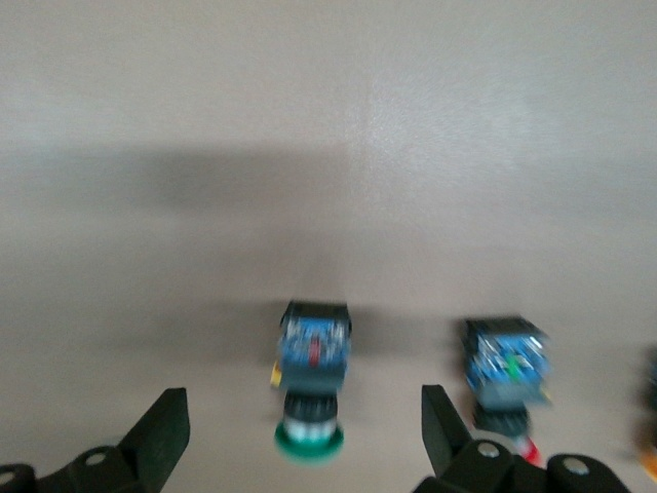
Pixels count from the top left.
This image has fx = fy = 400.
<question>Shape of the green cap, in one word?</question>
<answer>Round</answer>
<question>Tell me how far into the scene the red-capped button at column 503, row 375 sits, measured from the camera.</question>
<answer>About 19 centimetres.</answer>
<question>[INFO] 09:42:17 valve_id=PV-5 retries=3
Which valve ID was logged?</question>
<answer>PV-5</answer>
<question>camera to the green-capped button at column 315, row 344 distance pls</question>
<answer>About 19 centimetres.</answer>
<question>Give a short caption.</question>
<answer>Small blue-and-black devices with colored caps sit on a pale surface near a robot gripper.</answer>
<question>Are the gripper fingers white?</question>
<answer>No, they're black.</answer>
